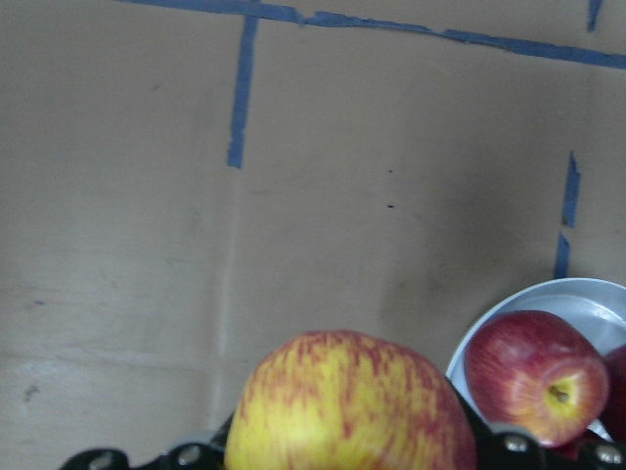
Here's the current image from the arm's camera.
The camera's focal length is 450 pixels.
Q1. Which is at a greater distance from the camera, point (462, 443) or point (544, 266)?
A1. point (544, 266)

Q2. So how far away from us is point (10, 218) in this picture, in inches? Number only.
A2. 12

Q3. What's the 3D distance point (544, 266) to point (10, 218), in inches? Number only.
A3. 14

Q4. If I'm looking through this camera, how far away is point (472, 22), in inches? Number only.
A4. 12

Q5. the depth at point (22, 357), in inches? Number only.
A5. 12

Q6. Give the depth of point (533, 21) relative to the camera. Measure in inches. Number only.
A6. 12

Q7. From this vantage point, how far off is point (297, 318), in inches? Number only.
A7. 12

